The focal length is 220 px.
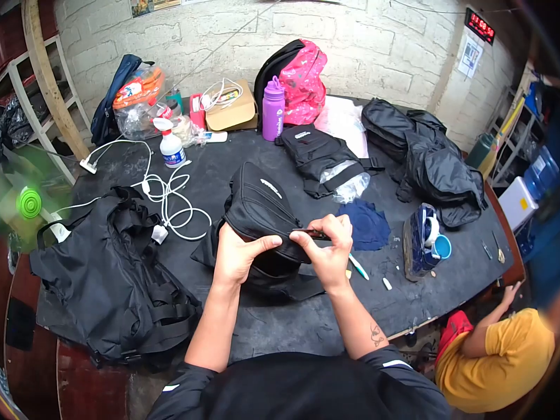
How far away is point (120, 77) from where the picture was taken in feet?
1.853

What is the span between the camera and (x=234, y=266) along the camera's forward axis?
28.3 centimetres

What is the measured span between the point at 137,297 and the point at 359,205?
63.2cm

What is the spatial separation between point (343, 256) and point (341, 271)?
2.5 centimetres

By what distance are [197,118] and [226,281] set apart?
0.709 metres

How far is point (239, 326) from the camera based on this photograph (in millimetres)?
433

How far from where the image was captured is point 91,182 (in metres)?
0.613

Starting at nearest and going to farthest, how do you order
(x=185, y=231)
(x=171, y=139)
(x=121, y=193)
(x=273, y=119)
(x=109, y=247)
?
(x=109, y=247) < (x=121, y=193) < (x=185, y=231) < (x=171, y=139) < (x=273, y=119)

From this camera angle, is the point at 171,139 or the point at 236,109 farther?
the point at 236,109

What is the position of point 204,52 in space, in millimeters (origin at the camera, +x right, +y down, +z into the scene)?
(-371, -826, 855)

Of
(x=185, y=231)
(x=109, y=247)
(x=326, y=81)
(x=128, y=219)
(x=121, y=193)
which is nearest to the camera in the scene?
(x=109, y=247)

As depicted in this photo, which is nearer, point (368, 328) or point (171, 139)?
point (368, 328)

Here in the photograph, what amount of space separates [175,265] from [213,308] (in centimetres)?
27.3

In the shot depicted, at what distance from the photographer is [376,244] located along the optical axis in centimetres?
58.4

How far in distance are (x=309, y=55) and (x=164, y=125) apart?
0.559 metres

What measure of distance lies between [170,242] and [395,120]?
93.6 centimetres

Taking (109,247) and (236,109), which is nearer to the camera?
(109,247)

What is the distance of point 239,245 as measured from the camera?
29.6cm

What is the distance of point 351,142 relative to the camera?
768 millimetres

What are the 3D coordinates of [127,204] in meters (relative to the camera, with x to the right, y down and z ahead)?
(-0.332, -0.011, 0.386)

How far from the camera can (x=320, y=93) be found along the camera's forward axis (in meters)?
0.768

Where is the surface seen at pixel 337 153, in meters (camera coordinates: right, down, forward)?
(0.192, -0.184, 0.676)

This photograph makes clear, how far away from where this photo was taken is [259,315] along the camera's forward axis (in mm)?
452
